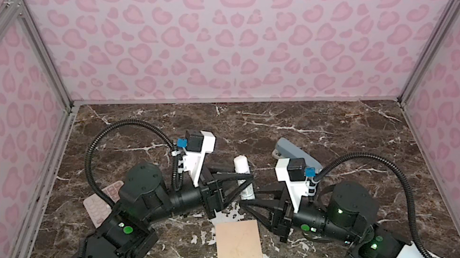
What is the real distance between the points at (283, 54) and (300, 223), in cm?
65.3
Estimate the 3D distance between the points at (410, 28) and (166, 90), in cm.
79.5
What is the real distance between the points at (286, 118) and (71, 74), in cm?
73.6
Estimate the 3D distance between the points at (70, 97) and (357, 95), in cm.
102.4
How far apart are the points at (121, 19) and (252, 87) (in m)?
0.482
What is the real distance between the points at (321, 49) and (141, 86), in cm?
61.2
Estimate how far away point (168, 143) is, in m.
0.593
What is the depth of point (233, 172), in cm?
64.6
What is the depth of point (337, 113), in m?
1.199
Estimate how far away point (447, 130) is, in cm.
106.1
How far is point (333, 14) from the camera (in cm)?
103.0
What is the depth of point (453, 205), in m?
1.022
